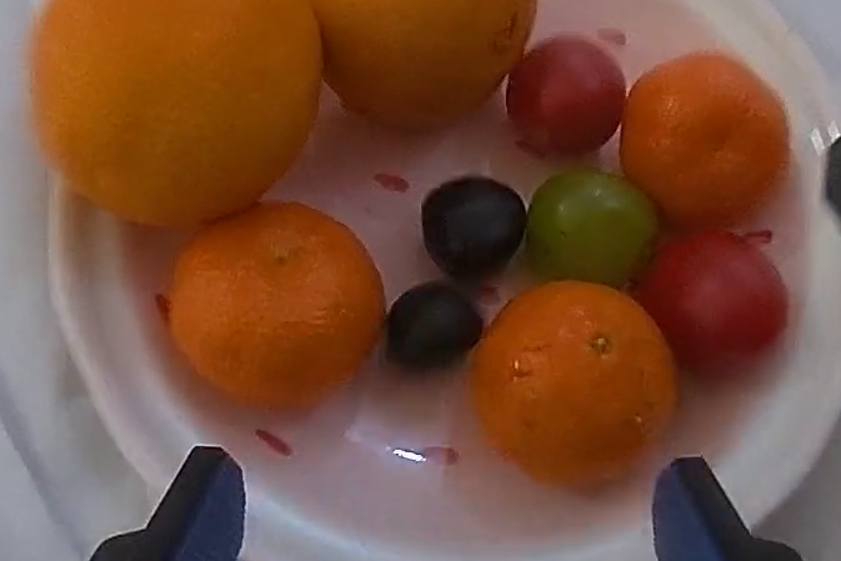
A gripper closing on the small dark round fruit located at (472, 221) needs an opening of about 2.3 centimeters.
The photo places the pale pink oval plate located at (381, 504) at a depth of 16.0 centimeters.
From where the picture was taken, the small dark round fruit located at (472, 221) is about 17.5 centimeters away.
